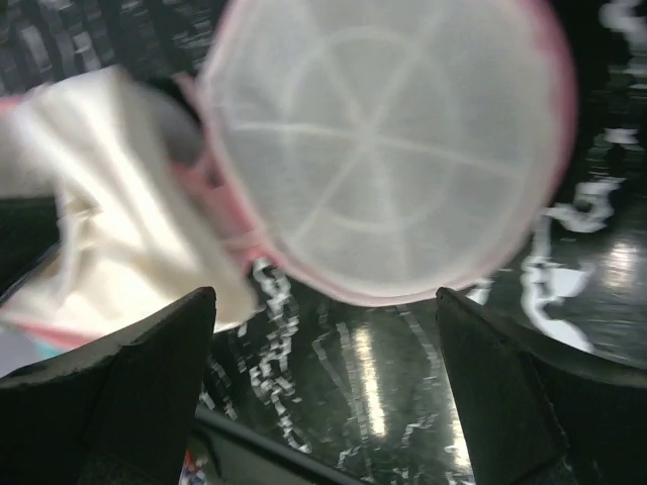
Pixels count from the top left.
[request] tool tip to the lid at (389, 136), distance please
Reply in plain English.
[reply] Measured from the fingertips, the lid at (389, 136) is 8.0 centimetres away.
